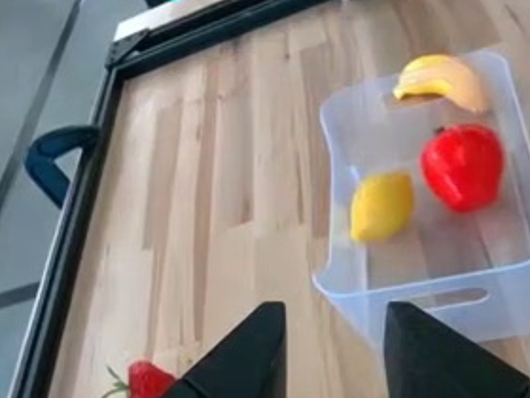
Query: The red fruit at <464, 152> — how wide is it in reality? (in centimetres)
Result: Maybe 5.8 cm.
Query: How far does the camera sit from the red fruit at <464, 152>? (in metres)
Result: It's roughly 0.440 m from the lens.
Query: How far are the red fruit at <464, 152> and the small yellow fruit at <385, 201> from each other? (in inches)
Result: ~2.7 in
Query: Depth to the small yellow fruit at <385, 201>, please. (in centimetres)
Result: The camera is 46.8 cm from the small yellow fruit at <385, 201>.
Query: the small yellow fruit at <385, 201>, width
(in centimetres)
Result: 4.8 cm, roughly.
